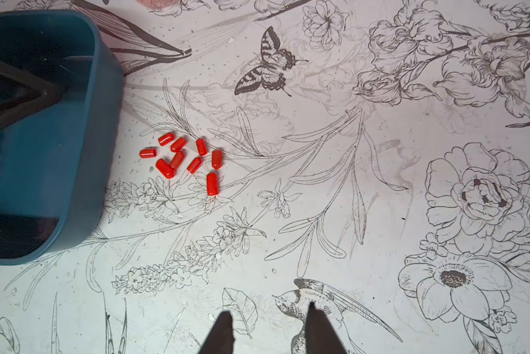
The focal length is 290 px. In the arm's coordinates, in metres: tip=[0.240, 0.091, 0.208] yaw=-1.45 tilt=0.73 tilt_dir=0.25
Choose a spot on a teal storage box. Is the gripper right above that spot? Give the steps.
Teal storage box: at (7, 202)
Where the gripper would land: (293, 272)
Offset right in the picture ≈ -0.335 m
Offset up in the picture ≈ 0.067 m
Picture right, in the arm's axes = (cos(yaw), sin(yaw)) = (cos(-1.45), sin(-1.45)) = (0.121, -0.993)
Picture up, in the arm's axes = (-sin(yaw), cos(yaw)) = (0.993, 0.121)
Move = offset right × picture right + offset up × picture up = -0.335 × (0.121, -0.993) + 0.067 × (0.993, 0.121) = (0.026, 0.341) m
Goal = tip + move = (0.240, 0.091) + (0.026, 0.341) = (0.266, 0.432) m
Distance to move = √(0.026² + 0.341²) = 0.342 m
Lined up (within 0.02 m)? 0.342 ≥ 0.02, so no
